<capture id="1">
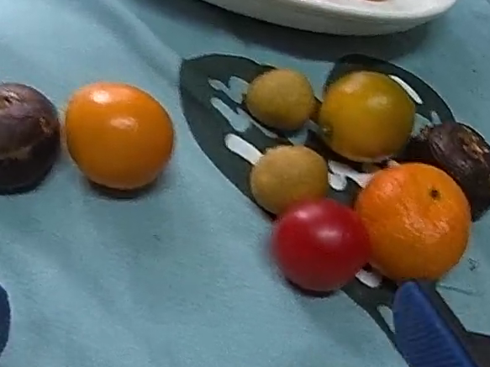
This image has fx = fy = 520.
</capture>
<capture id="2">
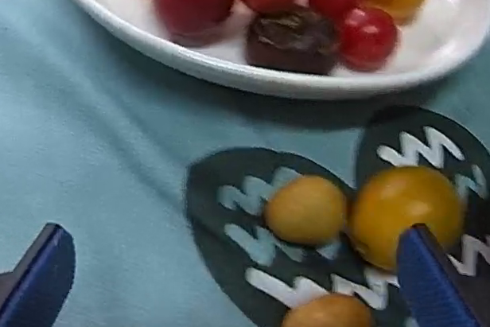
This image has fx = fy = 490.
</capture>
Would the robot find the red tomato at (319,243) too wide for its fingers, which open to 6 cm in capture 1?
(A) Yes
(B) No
B
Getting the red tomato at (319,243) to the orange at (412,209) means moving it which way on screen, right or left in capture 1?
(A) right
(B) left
A
